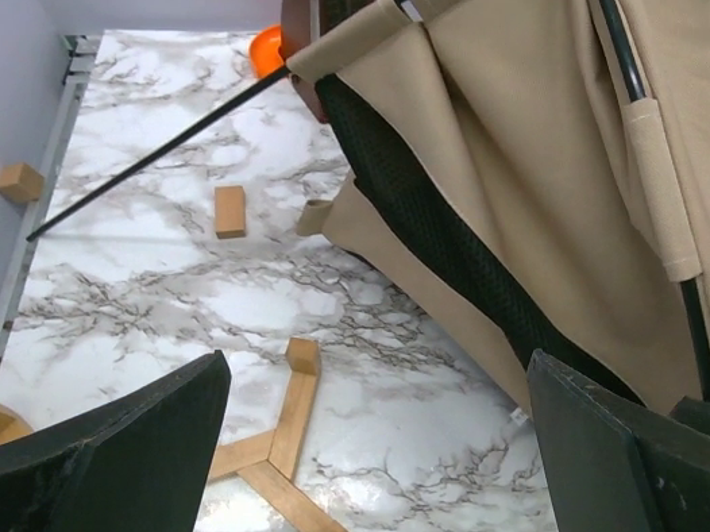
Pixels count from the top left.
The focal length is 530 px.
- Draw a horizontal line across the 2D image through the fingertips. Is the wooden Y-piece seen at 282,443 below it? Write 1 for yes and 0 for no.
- 1
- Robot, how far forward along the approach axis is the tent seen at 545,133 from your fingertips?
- about 0.152 m
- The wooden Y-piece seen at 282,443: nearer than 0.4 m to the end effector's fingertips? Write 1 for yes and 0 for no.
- 1
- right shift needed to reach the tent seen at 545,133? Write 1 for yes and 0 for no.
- 1
